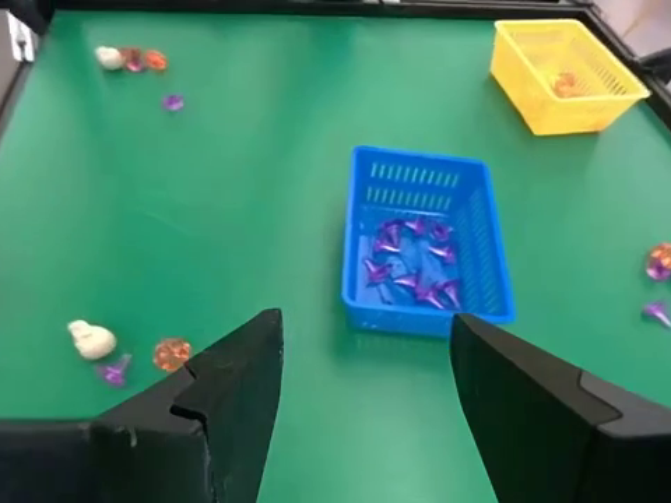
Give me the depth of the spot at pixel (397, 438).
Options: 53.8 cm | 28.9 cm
28.9 cm
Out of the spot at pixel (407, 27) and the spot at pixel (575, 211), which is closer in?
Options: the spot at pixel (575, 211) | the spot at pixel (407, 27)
the spot at pixel (575, 211)
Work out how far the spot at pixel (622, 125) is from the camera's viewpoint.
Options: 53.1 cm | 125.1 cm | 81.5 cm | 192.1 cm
53.1 cm
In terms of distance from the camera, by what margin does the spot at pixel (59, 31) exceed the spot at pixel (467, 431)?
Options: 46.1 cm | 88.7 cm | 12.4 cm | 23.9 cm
23.9 cm
